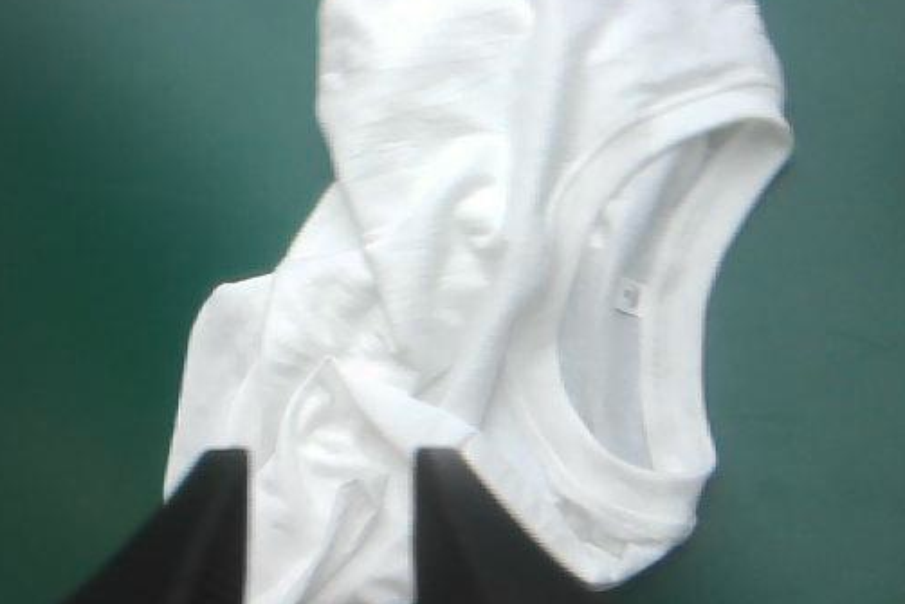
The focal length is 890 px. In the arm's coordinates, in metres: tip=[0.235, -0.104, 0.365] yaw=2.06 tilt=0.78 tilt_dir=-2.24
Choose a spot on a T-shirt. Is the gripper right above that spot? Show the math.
T-shirt: at (534, 157)
Spot straight below the gripper: (586, 556)
Offset right in the image ~ -0.003 m
Offset up in the image ~ 0.178 m
Image right, in the arm's axes = (cos(yaw), sin(yaw)) = (cos(2.06), sin(2.06)) = (-0.470, 0.883)
Image up, in the arm's axes = (-sin(yaw), cos(yaw)) = (-0.883, -0.470)
Move = offset right * image right + offset up * image up = -0.003 * (-0.470, 0.883) + 0.178 * (-0.883, -0.470) = (-0.156, -0.086) m
Target = tip + move = (0.235, -0.104) + (-0.156, -0.086) = (0.079, -0.190) m
Length of the move = sqrt((-0.156)**2 + (-0.086)**2) = 0.178 m
Lined up (within 0.02 m)? 0.178 >= 0.02, so no
